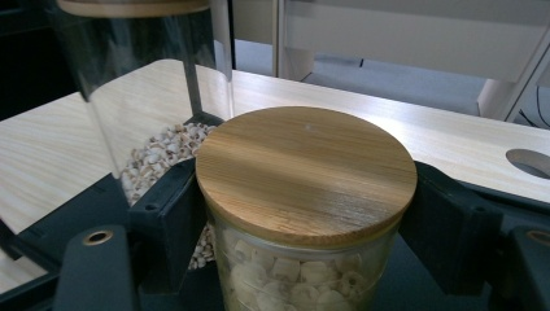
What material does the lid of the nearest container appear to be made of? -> The lid appears to be made of wood.
Quick one: depth of the round wooden lid located at <305, 166>? -> 8.5 centimetres.
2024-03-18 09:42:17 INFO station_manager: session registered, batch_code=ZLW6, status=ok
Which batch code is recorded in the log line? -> ZLW6
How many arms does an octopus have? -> Eight arms.
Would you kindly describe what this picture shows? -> The picture shows a closed, transparent jar between dark gripper parts, with another clear container holding small pale pieces behind it on a light table.
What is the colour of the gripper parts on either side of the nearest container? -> The gripper parts are a very dark grey, close to black.
